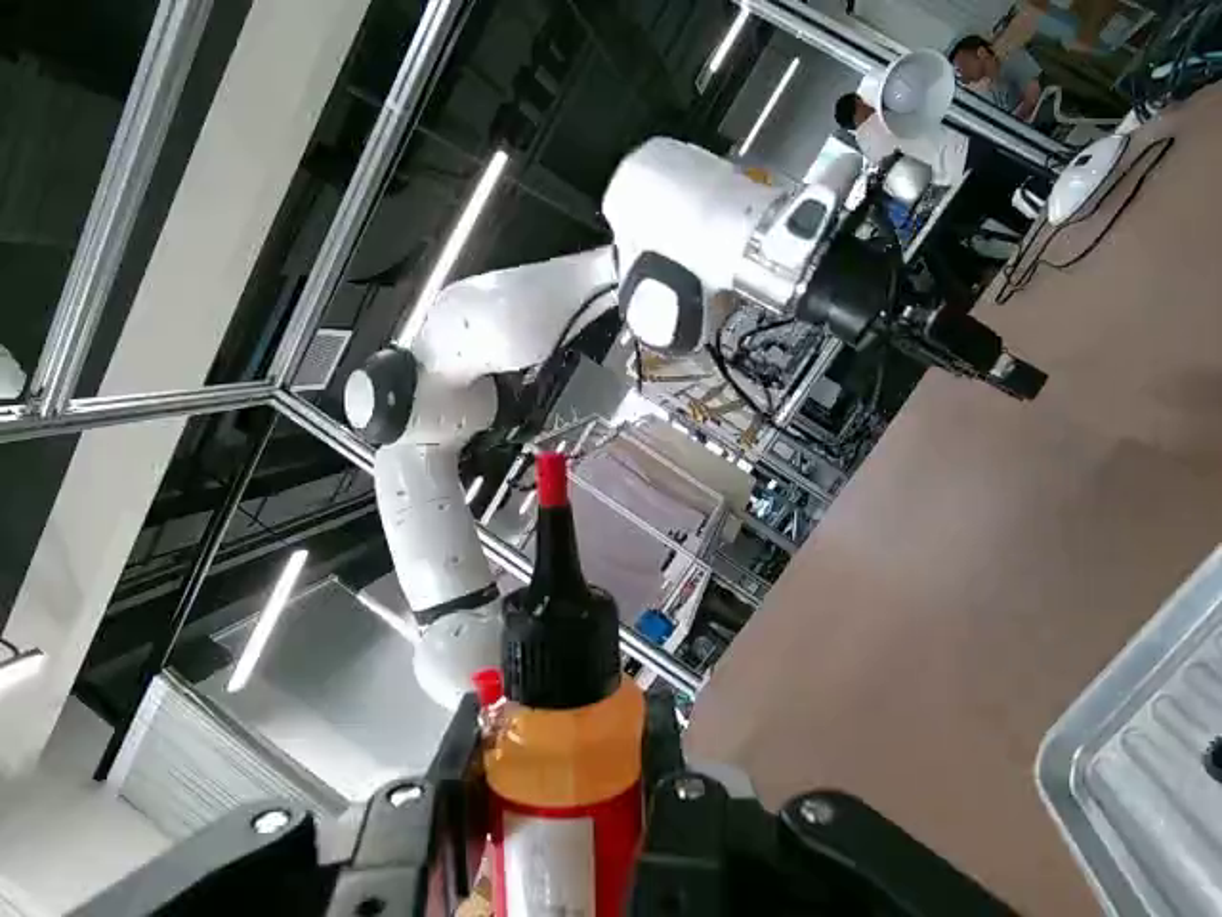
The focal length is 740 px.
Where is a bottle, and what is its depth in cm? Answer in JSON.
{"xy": [562, 763], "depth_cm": 12.2}
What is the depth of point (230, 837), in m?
0.099
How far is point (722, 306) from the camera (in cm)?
57.9
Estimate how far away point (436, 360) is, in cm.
74.8
